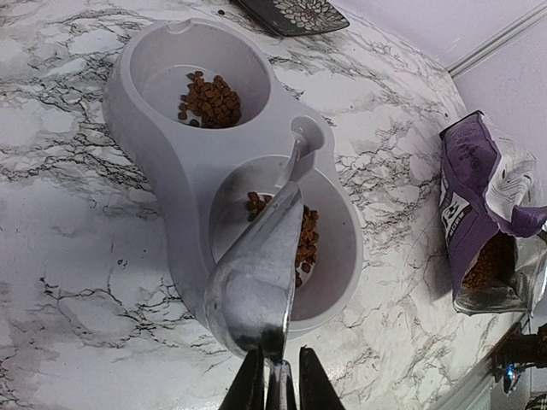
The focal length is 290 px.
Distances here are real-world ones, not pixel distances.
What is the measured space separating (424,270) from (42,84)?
481 millimetres

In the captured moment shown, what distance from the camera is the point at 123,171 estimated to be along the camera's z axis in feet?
0.68

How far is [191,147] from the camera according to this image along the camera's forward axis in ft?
0.61

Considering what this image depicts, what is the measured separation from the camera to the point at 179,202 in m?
0.19

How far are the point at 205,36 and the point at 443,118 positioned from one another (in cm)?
51.9

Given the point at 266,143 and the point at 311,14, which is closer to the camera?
the point at 266,143

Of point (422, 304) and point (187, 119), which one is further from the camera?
point (422, 304)

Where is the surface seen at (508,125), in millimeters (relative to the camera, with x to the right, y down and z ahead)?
(641, -240, 608)

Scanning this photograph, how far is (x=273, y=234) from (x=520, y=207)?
1.069ft

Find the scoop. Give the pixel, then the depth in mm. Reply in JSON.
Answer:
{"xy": [257, 286], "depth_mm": 100}

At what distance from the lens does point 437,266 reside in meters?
0.36

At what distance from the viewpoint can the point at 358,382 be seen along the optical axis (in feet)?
0.82

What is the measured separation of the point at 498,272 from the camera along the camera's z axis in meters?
0.33

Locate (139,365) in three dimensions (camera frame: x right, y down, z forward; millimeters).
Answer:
(-100, 111, 171)

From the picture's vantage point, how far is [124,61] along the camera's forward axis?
178mm

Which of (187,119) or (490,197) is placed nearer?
(187,119)

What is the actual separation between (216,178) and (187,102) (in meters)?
0.10

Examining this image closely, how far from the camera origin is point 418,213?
371mm
